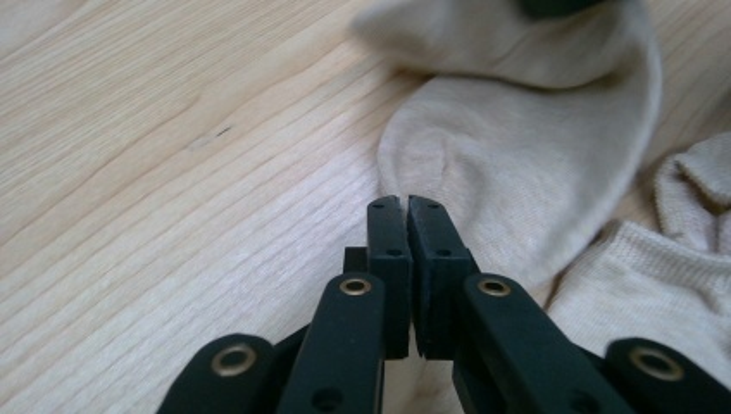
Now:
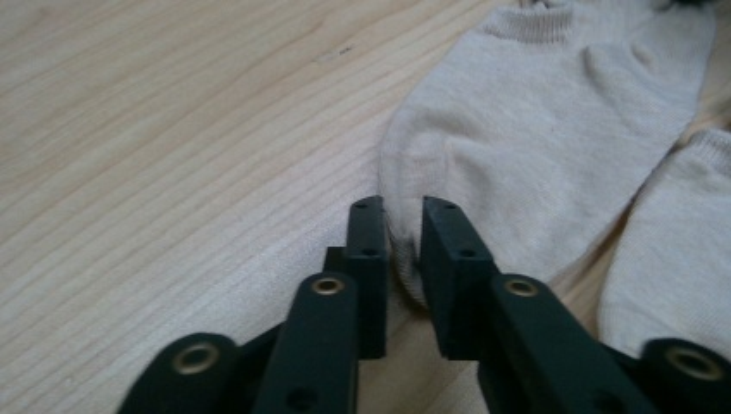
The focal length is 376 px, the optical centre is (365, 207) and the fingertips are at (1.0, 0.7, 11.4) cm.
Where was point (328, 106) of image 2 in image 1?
[197, 208]
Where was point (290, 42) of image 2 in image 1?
[160, 124]
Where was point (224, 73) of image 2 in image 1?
[79, 169]
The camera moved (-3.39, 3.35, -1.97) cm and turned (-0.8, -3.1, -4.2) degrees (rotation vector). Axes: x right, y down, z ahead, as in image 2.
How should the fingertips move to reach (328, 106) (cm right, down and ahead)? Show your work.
Match in image 1: (197, 208)
Lens distortion: small
With the camera's turn undone = (197, 208) rotated by (0.8, 3.1, 4.2) degrees = (221, 191)
Shift in x = 221 − 328 = -107 px
Pixels from centre = 221 − 365 = -144 px
Depth = (focal length × move right − pixels from centre × move ahead) ÷ shift = (376 × (-3.39) − (-144) × (-1.97)) ÷ (-107) = (-1274.64 − 283.68) ÷ (-107) = -1558.32 ÷ (-107) = 14.6 cm
Right of the camera = (x − centre x) × depth ÷ focal length = (328 − 365) × 14.6 ÷ 376 = -1.4 cm
Down from the camera = (y − centre y) × depth ÷ focal length = (106 − 207) × 14.6 ÷ 376 = -3.9 cm
From the fingertips = (right, down, depth) − fingertips = (-1.4, -3.9, 14.6) − (1.0, 0.7, 11.4) = (-2.4, -4.6, 3.2) cm
Between the fingers? no
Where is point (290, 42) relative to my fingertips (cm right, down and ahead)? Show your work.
Match in image 1: (160, 124)
Lens distortion: small
With the camera's turn undone = (160, 124) rotated by (0.8, 3.1, 4.2) degrees = (192, 107)
Shift in x = 192 − 290 = -98 px
Pixels from centre = 192 − 365 = -173 px
Depth = (focal length × move right − pixels from centre × move ahead) ÷ shift = (376 × (-3.39) − (-173) × (-1.97)) ÷ (-98) = (-1274.64 − 340.81) ÷ (-98) = -1615.45 ÷ (-98) = 16.5 cm
Right of the camera = (x − centre x) × depth ÷ focal length = (290 − 365) × 16.5 ÷ 376 = -3.3 cm
Down from the camera = (y − centre y) × depth ÷ focal length = (42 − 207) × 16.5 ÷ 376 = -7.2 cm
From the fingertips = (right, down, depth) − fingertips = (-3.3, -7.2, 16.5) − (1.0, 0.7, 11.4) = (-4.3, -7.9, 5.1) cm
Between the fingers? no
